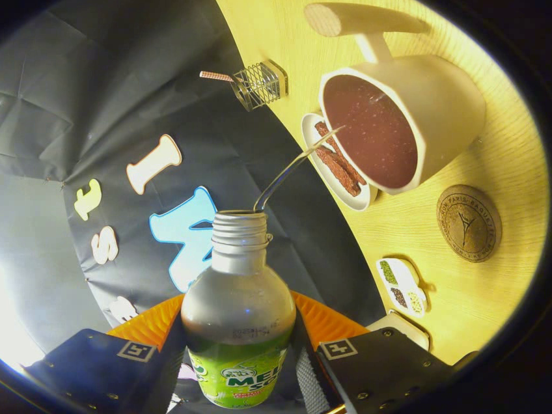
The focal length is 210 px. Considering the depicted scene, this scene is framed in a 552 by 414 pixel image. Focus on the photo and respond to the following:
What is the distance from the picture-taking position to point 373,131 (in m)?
0.111

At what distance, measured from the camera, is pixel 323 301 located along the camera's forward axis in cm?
57.3

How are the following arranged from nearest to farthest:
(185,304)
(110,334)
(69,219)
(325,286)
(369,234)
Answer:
(110,334) → (185,304) → (369,234) → (325,286) → (69,219)

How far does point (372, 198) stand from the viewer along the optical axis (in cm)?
31.3

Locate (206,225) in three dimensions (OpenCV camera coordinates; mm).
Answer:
(-222, 69, 660)

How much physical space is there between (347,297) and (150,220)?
0.754 meters

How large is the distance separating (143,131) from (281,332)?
1017 millimetres

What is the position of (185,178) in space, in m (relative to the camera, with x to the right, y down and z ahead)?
(-0.315, -0.117, 0.701)

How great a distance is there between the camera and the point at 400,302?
0.355 metres

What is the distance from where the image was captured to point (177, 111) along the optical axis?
0.750m

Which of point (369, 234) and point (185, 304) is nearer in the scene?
point (185, 304)

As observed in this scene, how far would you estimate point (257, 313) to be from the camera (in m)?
0.087

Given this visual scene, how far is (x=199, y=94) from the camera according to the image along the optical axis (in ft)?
2.425

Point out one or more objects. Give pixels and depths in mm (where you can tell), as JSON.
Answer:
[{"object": "bottle", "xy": [238, 311], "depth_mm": 85}, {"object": "small wire basket", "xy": [259, 85]}, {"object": "plate", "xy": [360, 200], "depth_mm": 367}, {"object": "table", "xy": [474, 291]}, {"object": "cup", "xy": [402, 125]}, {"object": "coaster", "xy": [469, 222]}]

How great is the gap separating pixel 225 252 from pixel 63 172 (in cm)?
150.7

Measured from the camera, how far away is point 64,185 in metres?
0.866

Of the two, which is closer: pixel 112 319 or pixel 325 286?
pixel 325 286

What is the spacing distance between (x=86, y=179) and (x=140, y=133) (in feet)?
1.569
